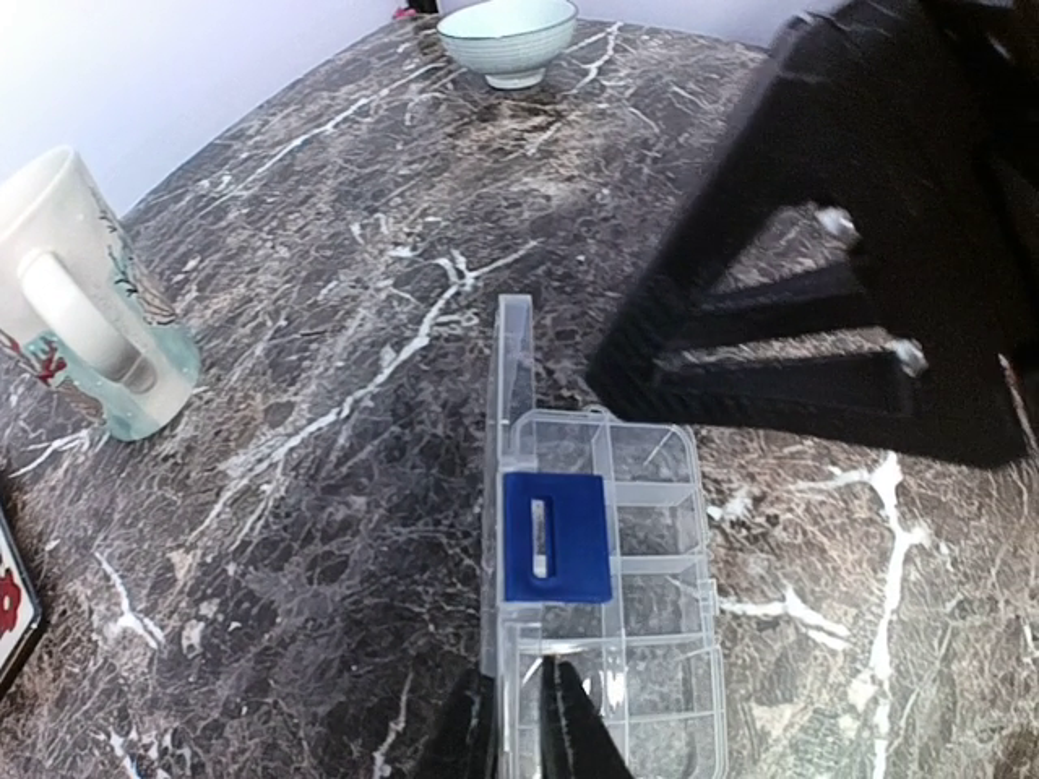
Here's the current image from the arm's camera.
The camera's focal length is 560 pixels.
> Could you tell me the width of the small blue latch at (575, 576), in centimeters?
1.9cm
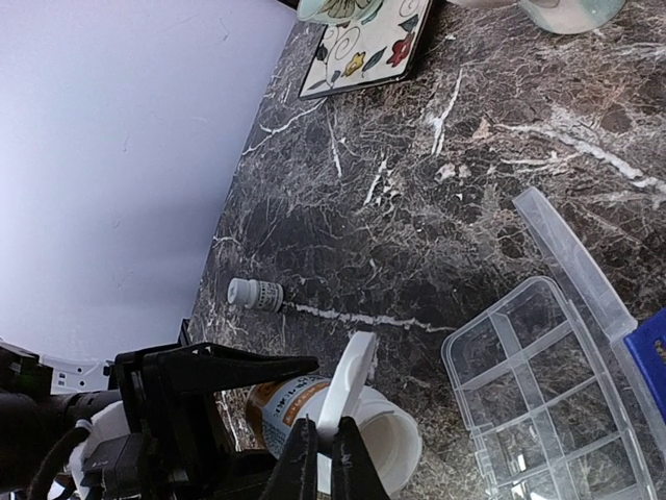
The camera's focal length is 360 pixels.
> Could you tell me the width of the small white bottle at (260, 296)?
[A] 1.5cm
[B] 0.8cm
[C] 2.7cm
C
